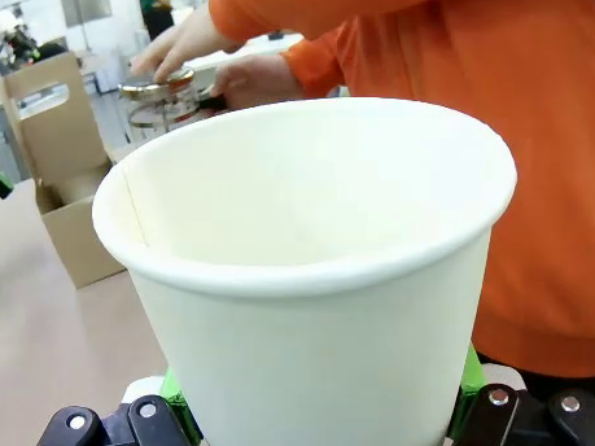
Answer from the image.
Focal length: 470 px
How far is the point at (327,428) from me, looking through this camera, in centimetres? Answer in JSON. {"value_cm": 8.1}
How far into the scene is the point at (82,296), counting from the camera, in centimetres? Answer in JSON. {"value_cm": 44.5}
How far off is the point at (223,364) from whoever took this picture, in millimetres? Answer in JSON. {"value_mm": 76}
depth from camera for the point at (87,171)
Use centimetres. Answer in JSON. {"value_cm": 50.4}
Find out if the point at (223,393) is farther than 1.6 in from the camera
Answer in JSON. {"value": true}
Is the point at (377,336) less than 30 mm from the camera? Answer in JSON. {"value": false}
